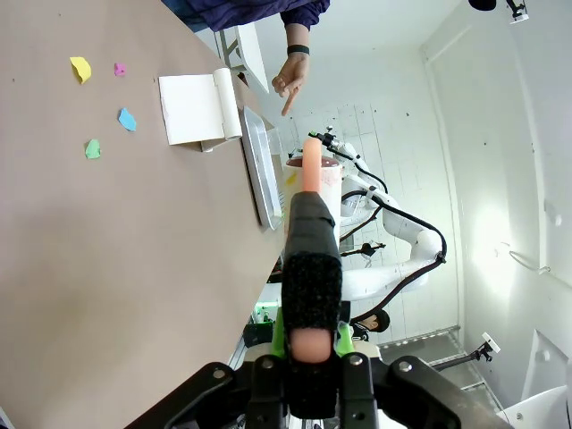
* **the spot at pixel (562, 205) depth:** 1.67 meters
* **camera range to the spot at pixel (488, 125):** 2.48 meters
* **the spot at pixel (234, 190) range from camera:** 0.71 meters
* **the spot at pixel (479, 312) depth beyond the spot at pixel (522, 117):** 1.35 meters
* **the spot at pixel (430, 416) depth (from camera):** 0.07 meters
